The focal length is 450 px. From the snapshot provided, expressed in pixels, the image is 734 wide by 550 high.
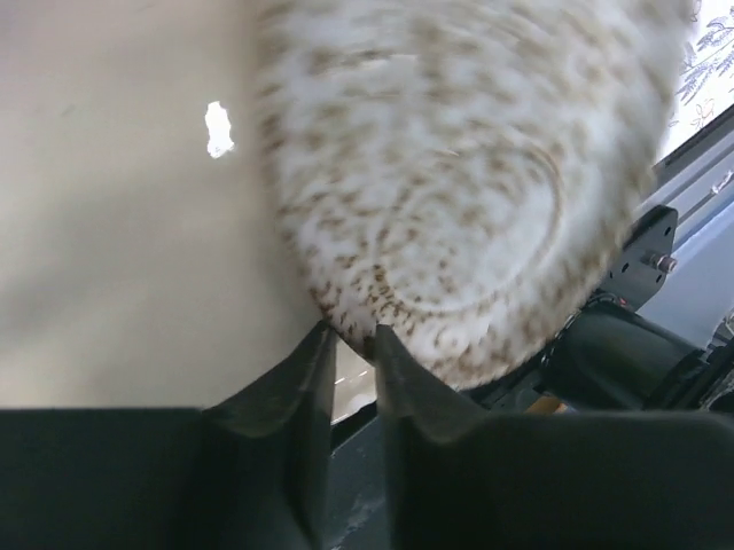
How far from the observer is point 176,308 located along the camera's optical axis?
12.8 cm

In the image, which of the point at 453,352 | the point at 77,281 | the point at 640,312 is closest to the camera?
the point at 77,281

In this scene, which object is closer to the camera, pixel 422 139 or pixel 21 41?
pixel 21 41

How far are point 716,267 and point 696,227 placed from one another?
90 mm

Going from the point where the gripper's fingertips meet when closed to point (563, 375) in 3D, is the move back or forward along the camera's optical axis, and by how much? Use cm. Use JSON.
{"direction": "forward", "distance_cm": 8.6}

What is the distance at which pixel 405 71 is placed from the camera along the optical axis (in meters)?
0.121

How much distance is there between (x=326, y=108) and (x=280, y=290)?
0.187ft

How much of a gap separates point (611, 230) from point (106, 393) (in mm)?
179

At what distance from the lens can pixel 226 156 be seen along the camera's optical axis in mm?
116

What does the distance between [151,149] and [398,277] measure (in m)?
0.079

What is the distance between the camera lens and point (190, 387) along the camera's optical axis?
0.143 metres

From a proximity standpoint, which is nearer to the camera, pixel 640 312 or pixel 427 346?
pixel 427 346

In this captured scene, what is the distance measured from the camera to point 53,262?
0.106 m

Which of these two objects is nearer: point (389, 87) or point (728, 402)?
point (389, 87)

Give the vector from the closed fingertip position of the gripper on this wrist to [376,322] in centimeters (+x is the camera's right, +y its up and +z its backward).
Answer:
(0.7, 0.4, 0.2)

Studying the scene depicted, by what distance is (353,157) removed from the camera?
0.126 metres

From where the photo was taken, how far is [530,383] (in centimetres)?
25.4

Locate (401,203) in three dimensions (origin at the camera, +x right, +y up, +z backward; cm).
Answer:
(1.3, 2.3, -13.7)

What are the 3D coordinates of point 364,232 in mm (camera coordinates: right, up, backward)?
(2, 14, -135)

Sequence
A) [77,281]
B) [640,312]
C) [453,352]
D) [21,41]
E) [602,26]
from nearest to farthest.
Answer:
[21,41] < [77,281] < [602,26] < [453,352] < [640,312]

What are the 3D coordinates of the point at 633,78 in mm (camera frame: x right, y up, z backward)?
(89, 65, -143)

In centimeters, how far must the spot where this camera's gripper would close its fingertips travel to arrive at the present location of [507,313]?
6.0

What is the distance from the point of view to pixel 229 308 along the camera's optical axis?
138 mm

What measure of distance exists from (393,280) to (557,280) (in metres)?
0.068

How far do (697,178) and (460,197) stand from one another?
0.757 ft

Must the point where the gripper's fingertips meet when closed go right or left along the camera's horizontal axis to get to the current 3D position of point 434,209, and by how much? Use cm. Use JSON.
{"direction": "right", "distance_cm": 2.5}

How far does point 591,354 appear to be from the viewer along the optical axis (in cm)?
22.5
